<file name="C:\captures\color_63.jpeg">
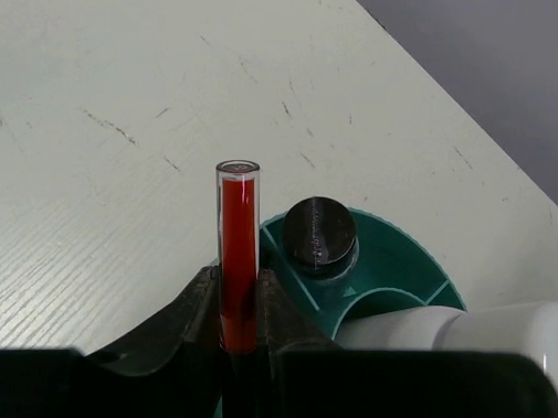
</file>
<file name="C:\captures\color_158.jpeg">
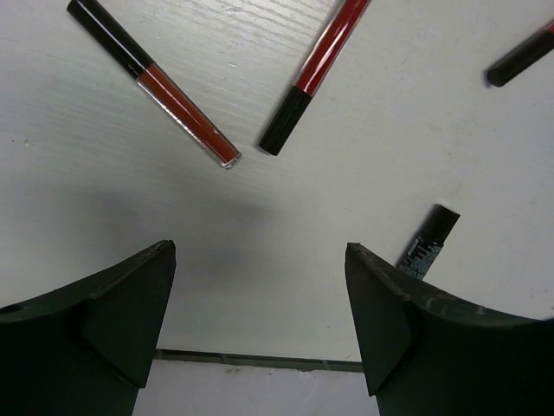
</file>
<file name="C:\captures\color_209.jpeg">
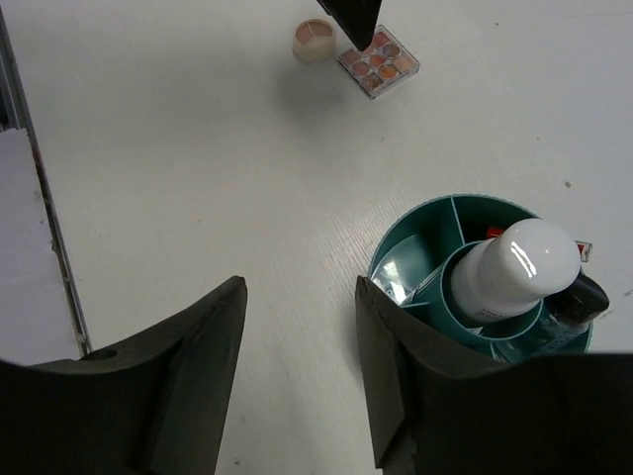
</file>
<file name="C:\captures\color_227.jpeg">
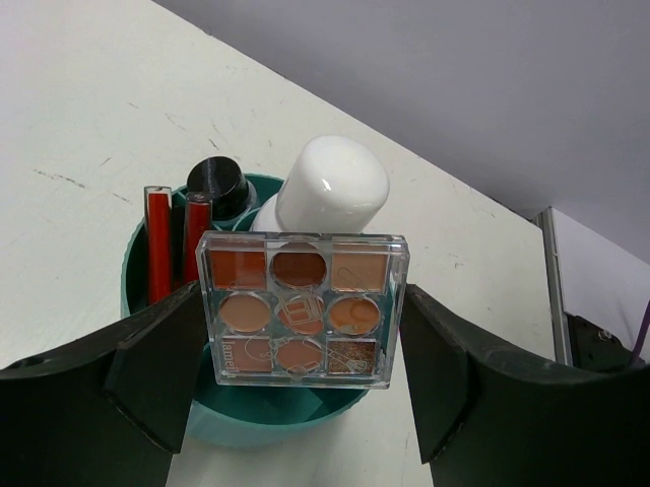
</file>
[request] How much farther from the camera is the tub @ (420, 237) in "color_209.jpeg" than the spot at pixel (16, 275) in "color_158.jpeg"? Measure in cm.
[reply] 13.8 cm.
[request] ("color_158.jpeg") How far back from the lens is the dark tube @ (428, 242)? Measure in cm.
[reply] Approximately 24.8 cm.
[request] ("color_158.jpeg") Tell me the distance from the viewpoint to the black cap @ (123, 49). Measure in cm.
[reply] Approximately 15.6 cm.
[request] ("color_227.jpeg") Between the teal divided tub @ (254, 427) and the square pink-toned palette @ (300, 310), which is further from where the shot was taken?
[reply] The teal divided tub.
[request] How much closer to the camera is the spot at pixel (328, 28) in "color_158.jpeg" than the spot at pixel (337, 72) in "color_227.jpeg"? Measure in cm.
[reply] 33.6 cm.
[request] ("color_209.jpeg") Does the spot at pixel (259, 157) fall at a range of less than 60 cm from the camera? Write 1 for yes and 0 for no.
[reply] 1
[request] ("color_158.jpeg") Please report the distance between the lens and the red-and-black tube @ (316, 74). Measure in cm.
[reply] Approximately 18.2 cm.
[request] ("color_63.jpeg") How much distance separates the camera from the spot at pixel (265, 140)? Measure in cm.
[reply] Approximately 31.9 cm.
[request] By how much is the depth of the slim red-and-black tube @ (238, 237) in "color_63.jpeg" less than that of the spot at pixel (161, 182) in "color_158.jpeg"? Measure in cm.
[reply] 6.5 cm.
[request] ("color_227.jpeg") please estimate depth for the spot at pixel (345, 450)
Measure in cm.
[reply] Approximately 27.3 cm.
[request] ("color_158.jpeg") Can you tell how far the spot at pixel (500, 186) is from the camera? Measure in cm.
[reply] Approximately 26.0 cm.
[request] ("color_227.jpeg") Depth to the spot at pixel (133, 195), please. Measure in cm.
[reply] Approximately 31.5 cm.
